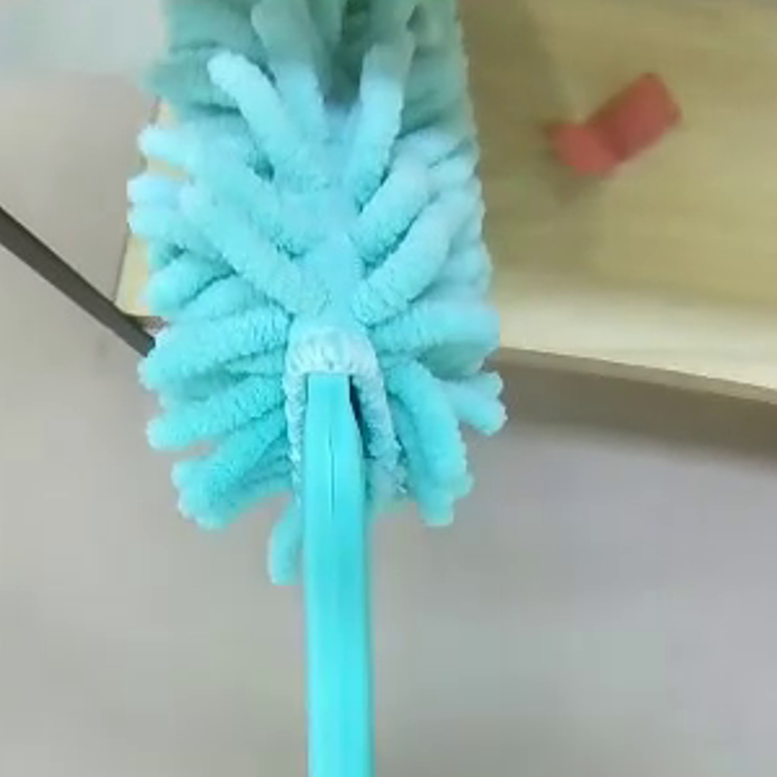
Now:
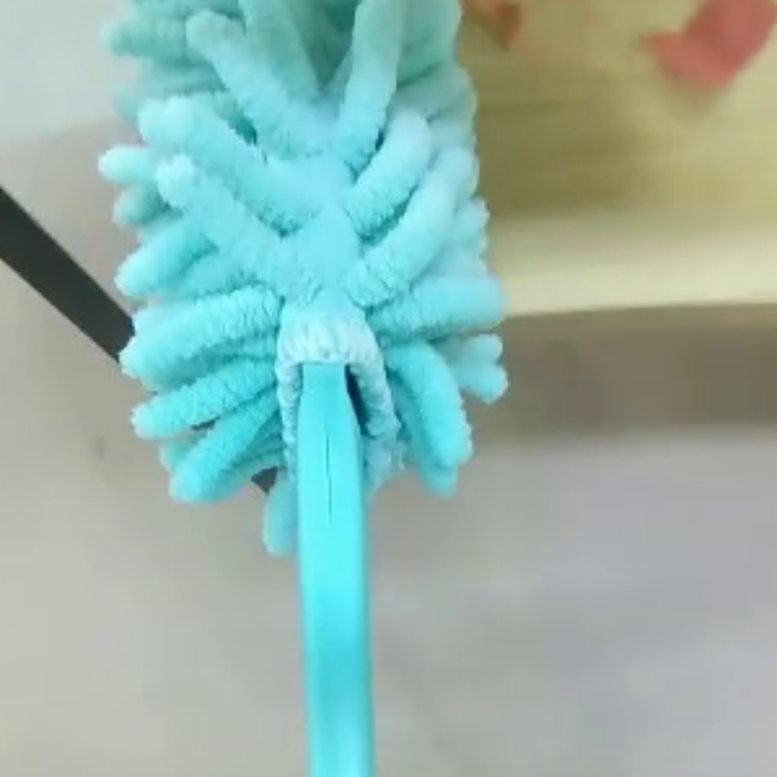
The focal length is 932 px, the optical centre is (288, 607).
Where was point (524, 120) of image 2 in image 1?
hidden
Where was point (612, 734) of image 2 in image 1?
[459, 670]
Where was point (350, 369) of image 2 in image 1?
moved
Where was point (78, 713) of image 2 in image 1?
[40, 565]
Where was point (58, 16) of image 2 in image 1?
out of view
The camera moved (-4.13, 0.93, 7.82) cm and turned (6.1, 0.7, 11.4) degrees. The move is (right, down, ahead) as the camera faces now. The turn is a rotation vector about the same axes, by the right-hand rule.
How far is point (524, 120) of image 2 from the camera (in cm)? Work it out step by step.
In image 1: hidden, so can't triangulate
Estimated depth ≈ 19.9 cm
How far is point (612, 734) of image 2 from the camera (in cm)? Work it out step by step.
In image 1: (459, 670)
Lens distortion: too large to triangulate
Estimated depth ≈ 33.6 cm
